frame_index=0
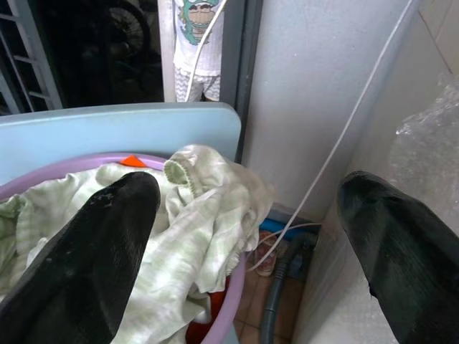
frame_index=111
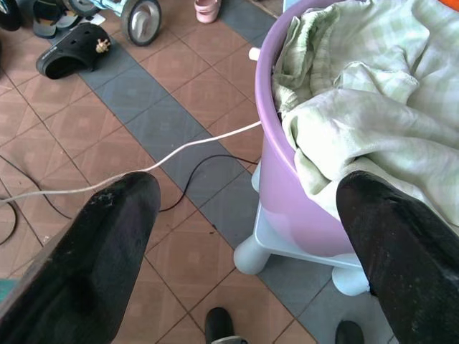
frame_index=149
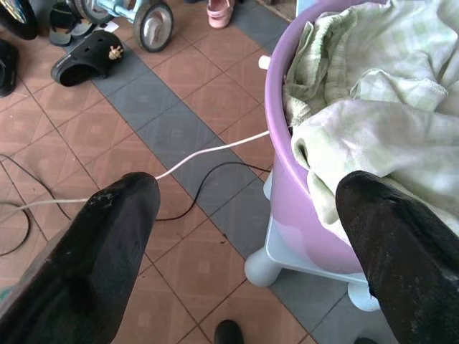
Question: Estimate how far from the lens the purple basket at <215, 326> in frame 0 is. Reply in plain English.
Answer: The image puts the purple basket at <215, 326> in frame 0 at a depth of 0.258 m.

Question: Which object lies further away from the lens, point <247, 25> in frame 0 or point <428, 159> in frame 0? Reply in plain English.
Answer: Of the pair point <247, 25> in frame 0 and point <428, 159> in frame 0, the one farther out is point <247, 25> in frame 0.

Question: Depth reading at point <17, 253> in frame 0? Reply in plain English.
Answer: The range from the camera to point <17, 253> in frame 0 is 0.320 m.

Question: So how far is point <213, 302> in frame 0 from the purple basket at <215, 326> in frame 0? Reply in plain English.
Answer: The distance separating point <213, 302> in frame 0 and the purple basket at <215, 326> in frame 0 is roughly 0.026 m.

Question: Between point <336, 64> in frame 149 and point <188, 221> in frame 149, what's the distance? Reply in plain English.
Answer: A string stretched from point <336, 64> in frame 149 to point <188, 221> in frame 149 would measure 0.636 m.

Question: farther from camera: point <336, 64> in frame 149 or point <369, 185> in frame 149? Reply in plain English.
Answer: Between point <336, 64> in frame 149 and point <369, 185> in frame 149, the object deeper in the scene is point <336, 64> in frame 149.

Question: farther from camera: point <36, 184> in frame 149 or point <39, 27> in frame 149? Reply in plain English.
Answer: Between point <36, 184> in frame 149 and point <39, 27> in frame 149, the more distant from the lens is point <39, 27> in frame 149.

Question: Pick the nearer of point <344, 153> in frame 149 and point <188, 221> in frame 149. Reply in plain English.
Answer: Of point <188, 221> in frame 149 and point <344, 153> in frame 149, the one nearer the lens is point <344, 153> in frame 149.

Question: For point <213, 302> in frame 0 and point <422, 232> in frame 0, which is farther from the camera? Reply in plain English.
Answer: Between point <422, 232> in frame 0 and point <213, 302> in frame 0, the one that lies farther from the camera is point <213, 302> in frame 0.

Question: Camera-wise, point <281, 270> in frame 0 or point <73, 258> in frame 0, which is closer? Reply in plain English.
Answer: Looking at point <281, 270> in frame 0 and point <73, 258> in frame 0, the camera sits closer to point <73, 258> in frame 0.

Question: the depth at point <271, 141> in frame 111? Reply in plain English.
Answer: Measured from the camera, point <271, 141> in frame 111 is 0.250 m away.

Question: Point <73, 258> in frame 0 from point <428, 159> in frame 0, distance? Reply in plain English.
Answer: The distance separating point <73, 258> in frame 0 and point <428, 159> in frame 0 is roughly 0.244 m.

